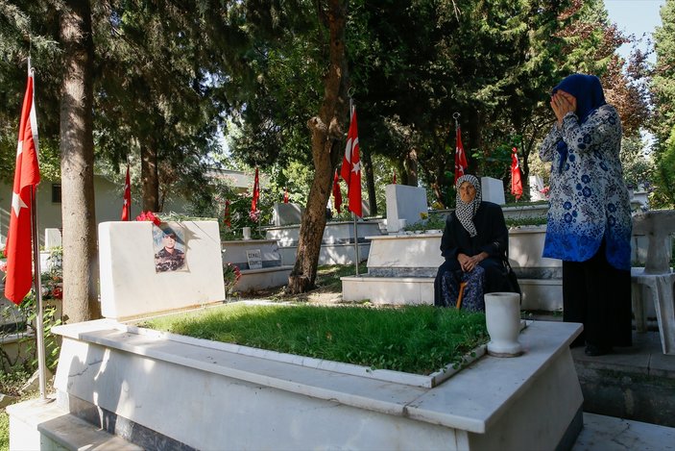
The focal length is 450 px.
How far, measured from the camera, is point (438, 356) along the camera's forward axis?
2135mm

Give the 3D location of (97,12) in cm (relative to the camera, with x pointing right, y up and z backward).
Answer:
(-324, 287, -611)

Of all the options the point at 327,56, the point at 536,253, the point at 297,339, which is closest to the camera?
the point at 297,339

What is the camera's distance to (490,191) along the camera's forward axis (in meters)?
10.5

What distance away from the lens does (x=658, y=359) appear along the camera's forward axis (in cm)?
296

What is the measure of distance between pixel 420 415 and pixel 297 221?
563 inches

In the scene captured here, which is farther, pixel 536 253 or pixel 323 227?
pixel 323 227

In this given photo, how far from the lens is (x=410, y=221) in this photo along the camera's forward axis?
8.52 m

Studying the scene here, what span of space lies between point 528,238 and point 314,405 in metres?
4.07

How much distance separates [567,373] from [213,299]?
321 centimetres

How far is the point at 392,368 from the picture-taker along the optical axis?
211 centimetres

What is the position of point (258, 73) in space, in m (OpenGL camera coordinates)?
(-1.99, 3.83, -11.43)

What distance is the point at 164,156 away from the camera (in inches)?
460

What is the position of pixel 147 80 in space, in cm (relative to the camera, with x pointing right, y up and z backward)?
(-323, 246, -769)

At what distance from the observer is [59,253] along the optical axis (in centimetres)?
866

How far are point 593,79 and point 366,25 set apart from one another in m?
9.56

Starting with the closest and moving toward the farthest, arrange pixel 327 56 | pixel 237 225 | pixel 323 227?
pixel 323 227 → pixel 327 56 → pixel 237 225

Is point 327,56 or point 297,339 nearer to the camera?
point 297,339

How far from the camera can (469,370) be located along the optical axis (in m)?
2.08

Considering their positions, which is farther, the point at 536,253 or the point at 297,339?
the point at 536,253

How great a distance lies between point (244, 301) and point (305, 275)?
13.2ft

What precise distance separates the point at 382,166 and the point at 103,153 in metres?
22.6

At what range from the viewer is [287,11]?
694cm
